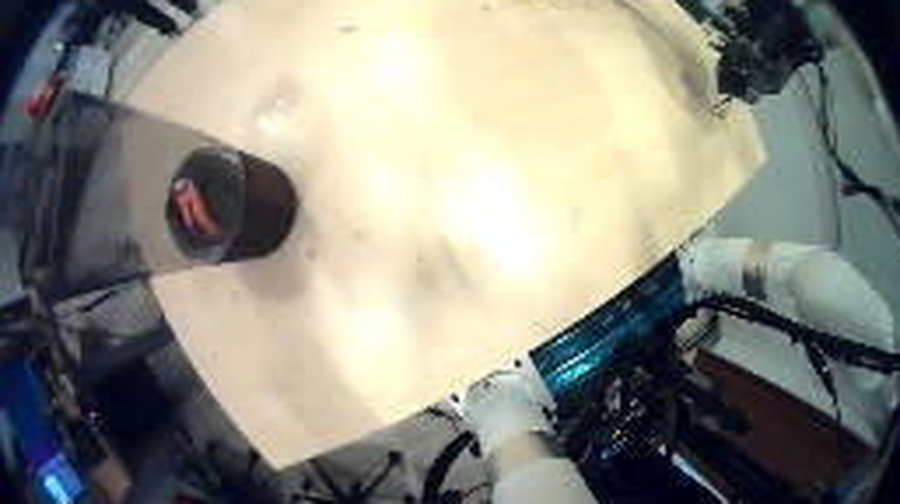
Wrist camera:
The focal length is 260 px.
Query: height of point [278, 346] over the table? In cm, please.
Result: 0.0
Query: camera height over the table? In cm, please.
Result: 29.7
